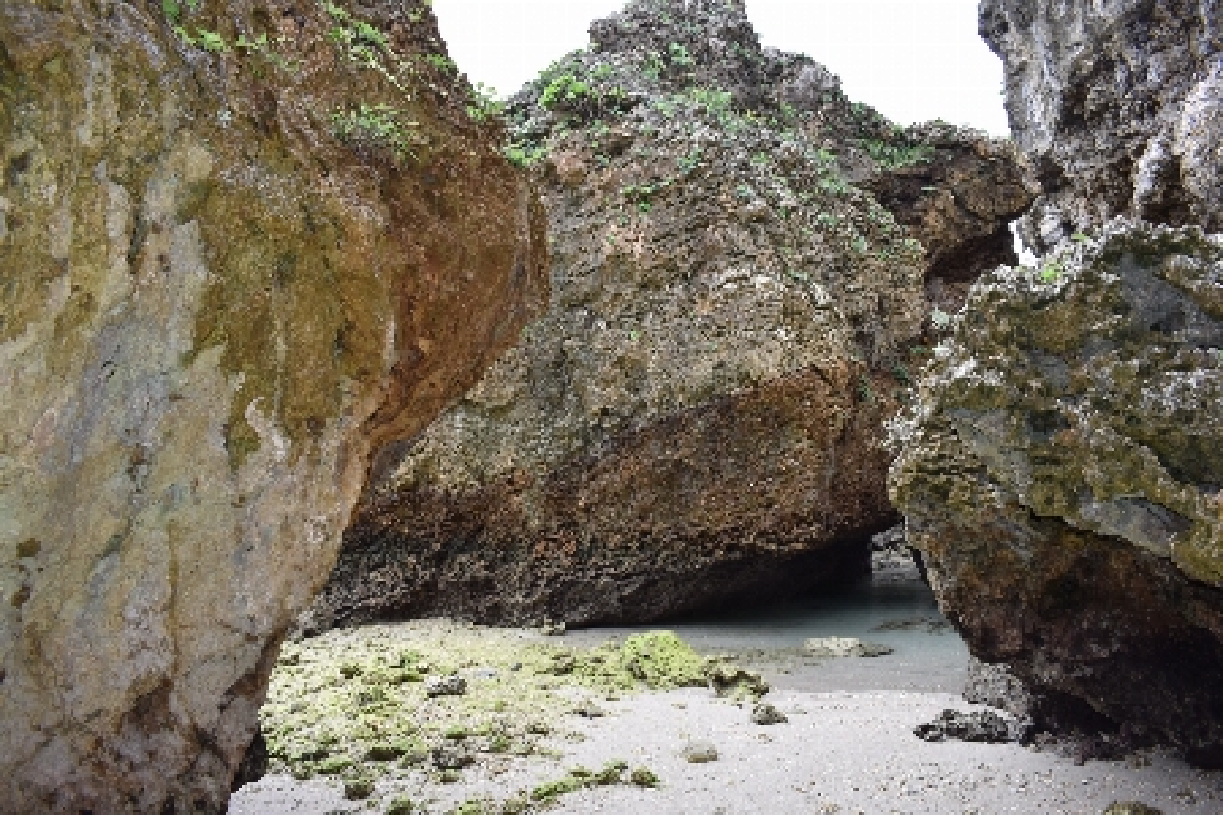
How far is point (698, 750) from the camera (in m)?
5.926
